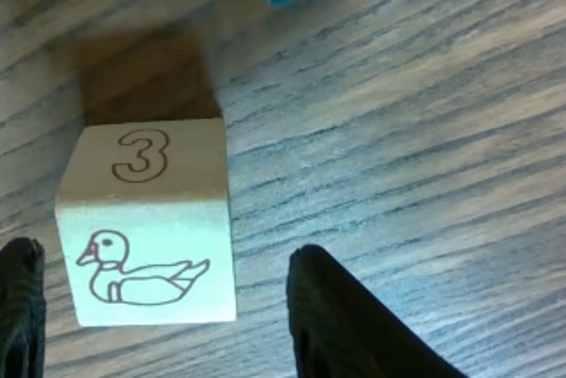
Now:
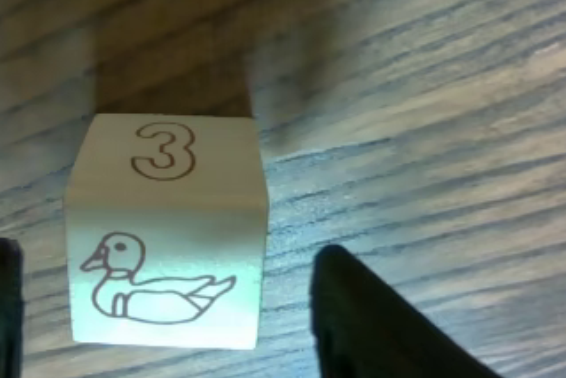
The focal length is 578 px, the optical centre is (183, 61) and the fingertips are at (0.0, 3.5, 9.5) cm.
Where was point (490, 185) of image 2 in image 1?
[433, 161]
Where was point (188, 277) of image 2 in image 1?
[169, 263]
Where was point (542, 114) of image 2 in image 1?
[471, 94]
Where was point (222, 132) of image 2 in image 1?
[193, 133]
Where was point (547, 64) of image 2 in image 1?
[470, 49]
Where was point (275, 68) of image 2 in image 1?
[226, 71]
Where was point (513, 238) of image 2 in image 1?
[462, 207]
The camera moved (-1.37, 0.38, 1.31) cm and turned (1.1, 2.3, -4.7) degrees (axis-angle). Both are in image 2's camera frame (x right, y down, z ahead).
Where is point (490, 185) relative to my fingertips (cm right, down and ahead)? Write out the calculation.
Same point in image 1: (433, 161)
Lens distortion: small
With the camera's turn undone = (433, 161) rotated by (-1.1, -2.3, 4.7) degrees = (398, 190)
Shift in x = 398 - 490 = -92 px
Pixels from centre = 398 - 183 = 215 px
Depth = (focal length * move right - pixels from centre * move ahead) / shift = (578 * (-1.37) - 215 * 1.31) / (-92) = (-791.86 - 281.65) / (-92) = -1073.51 / (-92) = 11.7 cm
Right of the camera = (x - centre x) * depth / focal length = (490 - 183) * 11.7 / 578 = 6.2 cm
Down from the camera = (y - centre y) * depth / focal length = (185 - 61) * 11.7 / 578 = 2.5 cm
Offset = (right, down, depth) - fingertips = (6.2, 2.5, 11.7) - (0.0, 3.5, 9.5) = (6.2, -1.0, 2.2) cm
Between the fingers? no
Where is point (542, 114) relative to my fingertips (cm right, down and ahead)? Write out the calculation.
Same point in image 1: (471, 94)
Lens distortion: small
With the camera's turn undone = (471, 94) rotated by (-1.1, -2.3, 4.7) degrees = (439, 127)
Shift in x = 439 - 542 = -103 px
Pixels from centre = 439 - 183 = 256 px
Depth = (focal length * move right - pixels from centre * move ahead) / shift = (578 * (-1.37) - 256 * 1.31) / (-103) = (-791.86 - 335.36) / (-103) = -1127.22 / (-103) = 10.9 cm
Right of the camera = (x - centre x) * depth / focal length = (542 - 183) * 10.9 / 578 = 6.8 cm
Down from the camera = (y - centre y) * depth / focal length = (114 - 61) * 10.9 / 578 = 1.0 cm
Offset = (right, down, depth) - fingertips = (6.8, 1.0, 10.9) - (0.0, 3.5, 9.5) = (6.8, -2.5, 1.4) cm
Between the fingers? no
